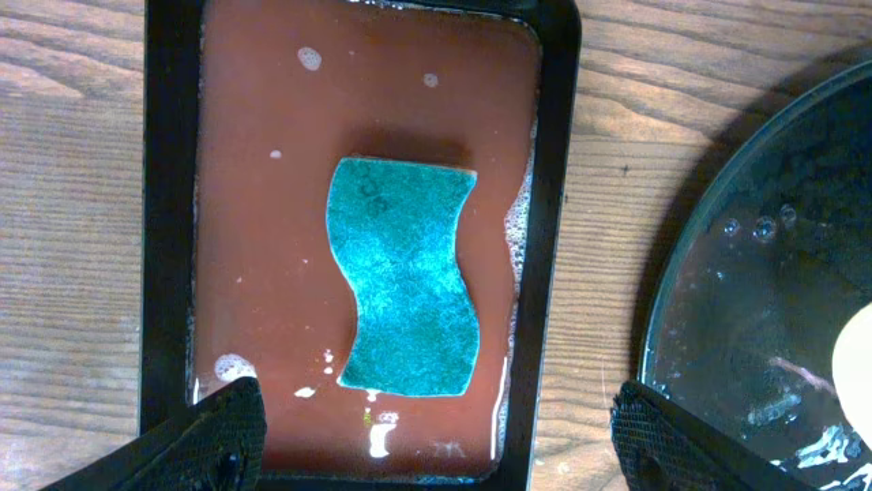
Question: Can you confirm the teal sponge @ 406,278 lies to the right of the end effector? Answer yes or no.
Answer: no

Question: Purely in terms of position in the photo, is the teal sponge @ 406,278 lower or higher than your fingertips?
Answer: higher

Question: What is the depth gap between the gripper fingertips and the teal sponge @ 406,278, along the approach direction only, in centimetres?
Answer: 11.5

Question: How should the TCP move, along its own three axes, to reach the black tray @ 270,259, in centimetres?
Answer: left: 8.8 / down: 3.7 / forward: 13.6

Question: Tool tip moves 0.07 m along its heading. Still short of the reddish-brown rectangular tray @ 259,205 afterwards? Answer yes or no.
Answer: yes

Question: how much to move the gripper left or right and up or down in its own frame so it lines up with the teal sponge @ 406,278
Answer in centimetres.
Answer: left: 1.5 / down: 3.6

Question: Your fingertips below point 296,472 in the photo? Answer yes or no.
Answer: no

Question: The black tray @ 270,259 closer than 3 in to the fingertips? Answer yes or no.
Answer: no

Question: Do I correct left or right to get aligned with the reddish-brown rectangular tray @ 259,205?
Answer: left

